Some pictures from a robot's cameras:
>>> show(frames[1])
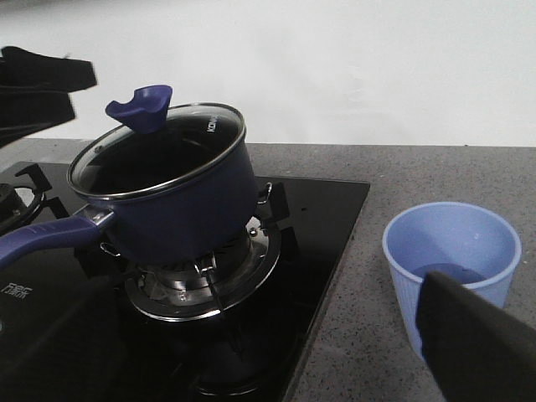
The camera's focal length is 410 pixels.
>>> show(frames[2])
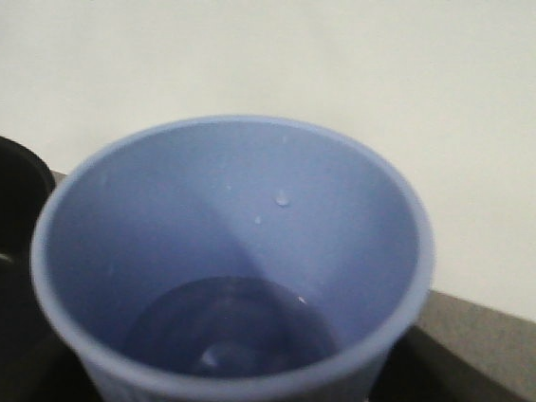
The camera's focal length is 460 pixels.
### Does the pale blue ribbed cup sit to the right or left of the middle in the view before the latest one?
right

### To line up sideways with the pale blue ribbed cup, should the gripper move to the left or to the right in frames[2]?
left

